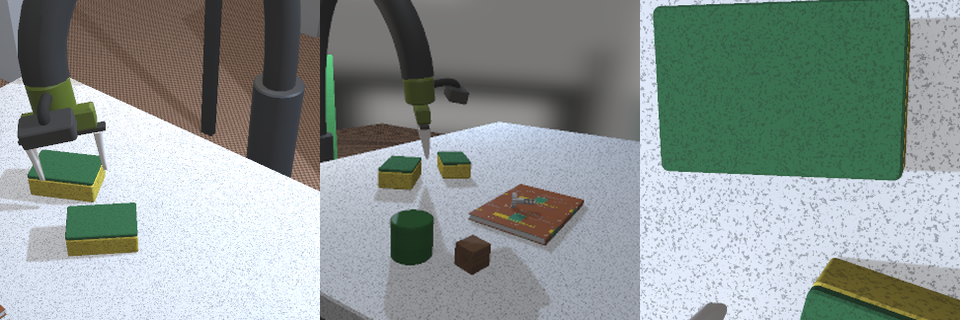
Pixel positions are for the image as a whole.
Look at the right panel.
The spot at 693,187 or the spot at 737,31: which one is nearer the camera?
Answer: The spot at 737,31.
Estimate the real-world distance between the spot at 668,96 and the spot at 737,31.
Answer: 35 millimetres.
How far does the spot at 860,271 lie from the point of view of this shot?
Answer: 155 millimetres.
How much distance separates the camera from the spot at 668,96?
Answer: 144 millimetres.
In this picture, how far from the camera is the spot at 788,225?
Answer: 172 millimetres.
Give the 3D distance separating the spot at 925,227 and the spot at 693,187.
Answer: 111 millimetres.
What's the spatial distance between the spot at 788,225 and the spot at 934,263?
Answer: 69 millimetres.
Tell me the distance from the camera to the spot at 925,227.
Answer: 153 millimetres.
